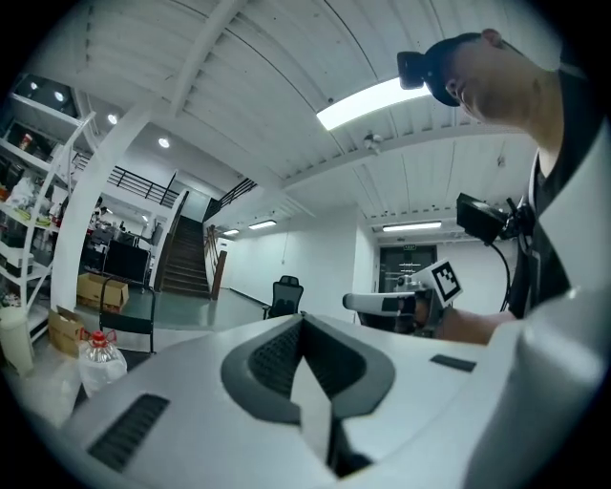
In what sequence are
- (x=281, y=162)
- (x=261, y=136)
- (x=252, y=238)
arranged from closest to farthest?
(x=261, y=136) → (x=281, y=162) → (x=252, y=238)

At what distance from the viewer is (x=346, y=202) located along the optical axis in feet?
9.703

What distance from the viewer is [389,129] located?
4.173ft

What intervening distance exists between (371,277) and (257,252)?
11.800ft

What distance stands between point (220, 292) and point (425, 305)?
522.4cm

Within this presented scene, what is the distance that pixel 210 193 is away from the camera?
7610 mm

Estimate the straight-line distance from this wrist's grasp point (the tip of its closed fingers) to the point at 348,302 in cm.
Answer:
12.1

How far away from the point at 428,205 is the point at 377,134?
2.046 metres

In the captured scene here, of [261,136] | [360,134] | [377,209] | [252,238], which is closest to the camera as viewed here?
[360,134]

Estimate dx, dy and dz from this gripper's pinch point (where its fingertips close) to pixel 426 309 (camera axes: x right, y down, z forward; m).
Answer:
(0.174, 0.046, 0.053)

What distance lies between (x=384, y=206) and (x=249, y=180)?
3.845 m

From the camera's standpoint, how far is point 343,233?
9.591 ft

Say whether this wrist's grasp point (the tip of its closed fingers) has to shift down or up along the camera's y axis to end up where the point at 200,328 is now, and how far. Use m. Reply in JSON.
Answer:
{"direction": "down", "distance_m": 1.068}

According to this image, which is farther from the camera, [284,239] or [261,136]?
[284,239]

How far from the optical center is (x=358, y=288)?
2698 millimetres

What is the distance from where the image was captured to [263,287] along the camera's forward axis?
3995 millimetres

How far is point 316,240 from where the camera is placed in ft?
10.852

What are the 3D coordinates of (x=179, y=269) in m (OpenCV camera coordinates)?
(-3.343, 0.734, 3.173)

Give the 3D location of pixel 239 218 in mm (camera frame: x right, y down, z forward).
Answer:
(-2168, -833, 4598)

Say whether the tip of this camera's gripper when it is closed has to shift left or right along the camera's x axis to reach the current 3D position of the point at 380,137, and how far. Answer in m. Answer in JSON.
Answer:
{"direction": "right", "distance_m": 0.731}

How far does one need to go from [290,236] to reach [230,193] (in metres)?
3.400

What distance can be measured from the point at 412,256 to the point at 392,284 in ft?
3.706

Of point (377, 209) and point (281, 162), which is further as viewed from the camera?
point (377, 209)

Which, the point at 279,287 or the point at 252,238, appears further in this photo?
the point at 252,238

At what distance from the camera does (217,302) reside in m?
3.055

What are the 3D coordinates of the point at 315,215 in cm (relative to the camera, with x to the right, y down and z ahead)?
(29.1, -65.7, 339.0)

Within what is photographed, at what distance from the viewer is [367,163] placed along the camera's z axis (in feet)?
6.108
